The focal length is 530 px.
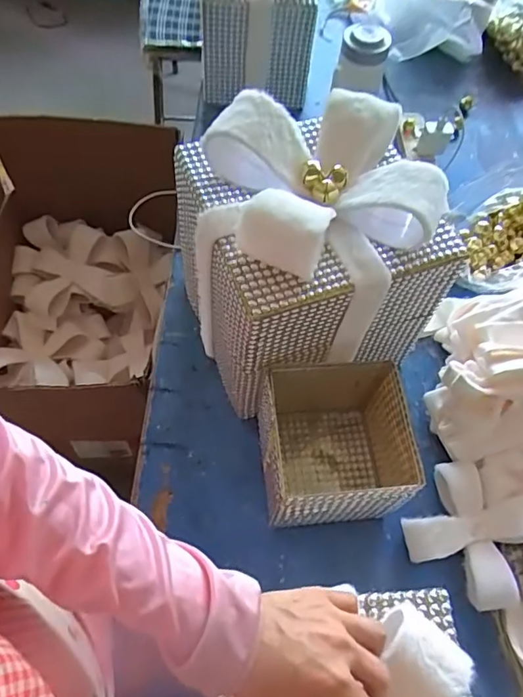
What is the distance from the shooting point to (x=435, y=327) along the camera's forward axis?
34.47 inches

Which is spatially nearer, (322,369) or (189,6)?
(322,369)

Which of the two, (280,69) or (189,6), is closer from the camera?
(280,69)

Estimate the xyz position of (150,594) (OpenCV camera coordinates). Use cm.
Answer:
(-7.0, 15.6, 33.6)

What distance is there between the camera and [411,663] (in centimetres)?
39.3

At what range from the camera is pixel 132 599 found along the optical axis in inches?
13.15

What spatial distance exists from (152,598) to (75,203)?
1420 mm

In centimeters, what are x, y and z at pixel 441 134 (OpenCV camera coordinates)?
(38.7, -45.9, 113.6)

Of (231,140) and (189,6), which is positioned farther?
(189,6)

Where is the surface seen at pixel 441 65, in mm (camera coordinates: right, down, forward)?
(489, -767, 1433)

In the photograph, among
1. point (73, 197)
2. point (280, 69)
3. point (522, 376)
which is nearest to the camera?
point (522, 376)

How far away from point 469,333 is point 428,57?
3.357ft

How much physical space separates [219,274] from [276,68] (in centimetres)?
97.1

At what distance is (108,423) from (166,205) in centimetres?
49.3

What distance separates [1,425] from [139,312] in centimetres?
122.6

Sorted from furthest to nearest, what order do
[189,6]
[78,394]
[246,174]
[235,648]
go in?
[189,6] > [78,394] > [246,174] > [235,648]

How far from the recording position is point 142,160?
1.34 m

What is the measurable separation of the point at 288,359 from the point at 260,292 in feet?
0.41

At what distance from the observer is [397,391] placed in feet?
2.12

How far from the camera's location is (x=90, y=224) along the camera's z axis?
5.208 feet

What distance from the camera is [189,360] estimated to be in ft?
2.62

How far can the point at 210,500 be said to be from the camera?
0.70 metres

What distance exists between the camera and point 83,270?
151.7cm
